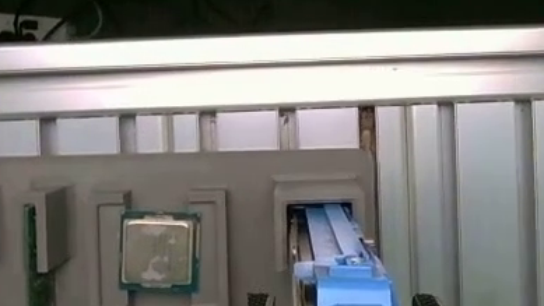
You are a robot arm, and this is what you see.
### Check whether the width of the CPU is under 5.7 centimetres. True or false?
True.

### Please compare the CPU and the disk and say which is nearer to the camera.
The disk.

### how far away is the ribbed table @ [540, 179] from the camera in this shot
Report lengths in centimeters.
28.0 centimetres.

### Could you estimate how far the grey holder is from the camera in centimeters?
26.7 centimetres.

